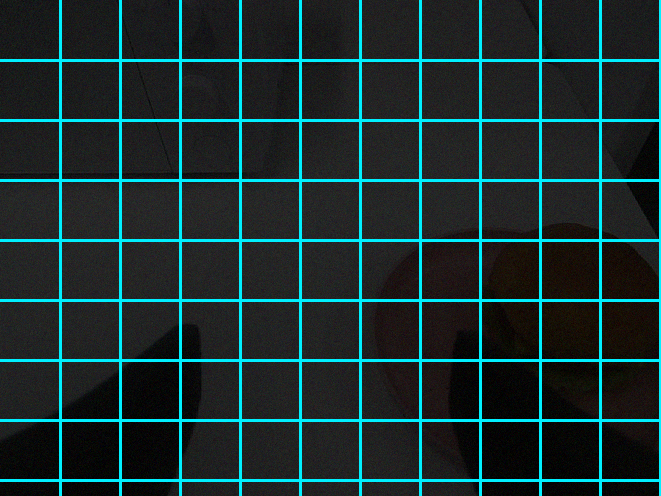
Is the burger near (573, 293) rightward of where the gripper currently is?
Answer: yes
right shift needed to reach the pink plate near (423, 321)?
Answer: yes
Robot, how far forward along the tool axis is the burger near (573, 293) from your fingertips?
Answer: 0.175 m
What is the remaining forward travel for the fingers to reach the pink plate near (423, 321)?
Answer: 0.250 m
